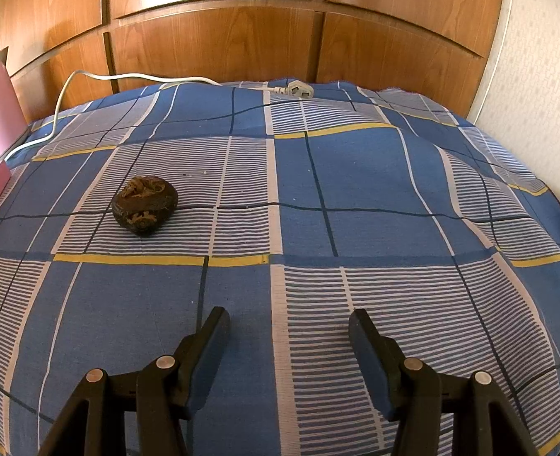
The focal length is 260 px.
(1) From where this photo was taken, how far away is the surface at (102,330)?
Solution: roughly 10.4 cm
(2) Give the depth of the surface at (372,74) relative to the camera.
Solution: roughly 39.7 cm
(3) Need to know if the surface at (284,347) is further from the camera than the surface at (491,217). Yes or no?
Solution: no
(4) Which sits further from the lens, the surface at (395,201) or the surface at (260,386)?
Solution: the surface at (395,201)
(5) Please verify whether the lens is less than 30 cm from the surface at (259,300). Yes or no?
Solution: yes
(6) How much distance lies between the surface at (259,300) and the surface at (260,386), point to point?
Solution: roughly 4.5 cm
